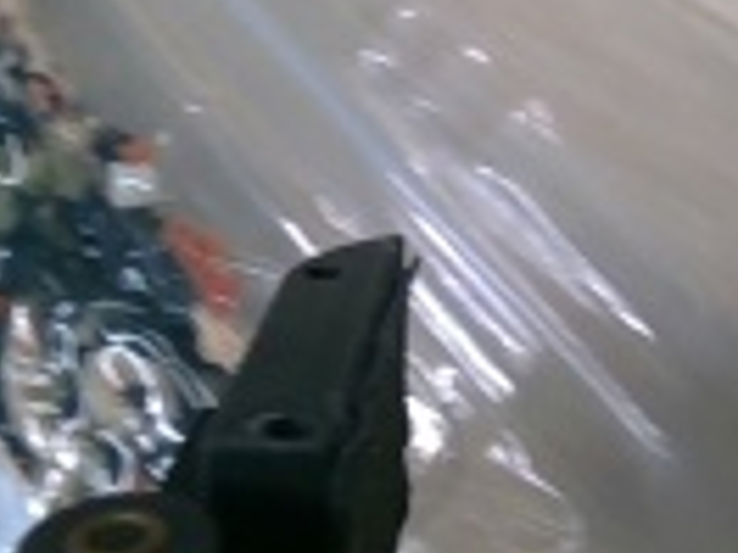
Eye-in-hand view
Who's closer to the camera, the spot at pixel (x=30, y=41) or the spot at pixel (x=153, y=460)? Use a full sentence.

Weighing the spot at pixel (x=30, y=41) against the spot at pixel (x=153, y=460) for camera distance, the nearer is the spot at pixel (x=153, y=460).

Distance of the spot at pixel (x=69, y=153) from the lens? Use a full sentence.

The depth at the spot at pixel (x=69, y=153) is 14.8 cm.

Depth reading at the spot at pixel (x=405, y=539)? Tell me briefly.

The depth of the spot at pixel (x=405, y=539) is 12.7 cm.

